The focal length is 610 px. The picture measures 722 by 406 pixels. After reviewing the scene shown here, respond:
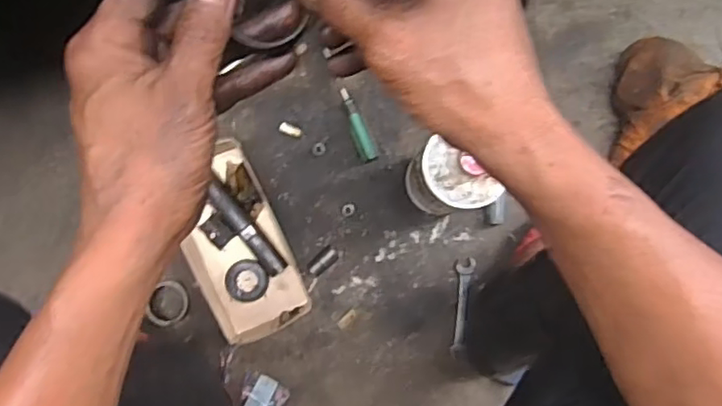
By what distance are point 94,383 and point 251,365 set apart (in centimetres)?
48.2

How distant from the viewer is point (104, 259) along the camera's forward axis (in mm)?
263

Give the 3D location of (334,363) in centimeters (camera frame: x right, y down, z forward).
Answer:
(-3.2, 19.7, 75.2)

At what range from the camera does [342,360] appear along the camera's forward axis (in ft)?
2.47

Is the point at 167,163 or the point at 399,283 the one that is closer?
the point at 167,163

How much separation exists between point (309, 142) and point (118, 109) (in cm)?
50.5

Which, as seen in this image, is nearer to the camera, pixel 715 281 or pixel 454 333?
pixel 715 281

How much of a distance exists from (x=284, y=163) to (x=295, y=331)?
0.21 meters

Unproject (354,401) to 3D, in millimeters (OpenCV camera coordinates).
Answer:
(-7, 243, 751)

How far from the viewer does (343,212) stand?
76.5 cm

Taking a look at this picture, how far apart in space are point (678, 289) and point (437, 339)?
508 mm

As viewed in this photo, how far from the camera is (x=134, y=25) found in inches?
10.86

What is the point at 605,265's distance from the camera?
27.8 cm

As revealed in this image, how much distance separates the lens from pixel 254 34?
31.3cm

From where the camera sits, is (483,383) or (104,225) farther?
(483,383)

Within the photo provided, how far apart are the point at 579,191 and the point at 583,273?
0.05 meters

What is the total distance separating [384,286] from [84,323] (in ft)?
1.72

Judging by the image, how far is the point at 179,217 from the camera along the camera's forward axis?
277mm

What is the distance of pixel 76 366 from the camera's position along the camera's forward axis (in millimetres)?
266

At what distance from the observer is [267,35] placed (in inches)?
12.43

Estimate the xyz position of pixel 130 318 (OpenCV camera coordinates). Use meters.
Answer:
(-0.106, 0.053, 0.283)
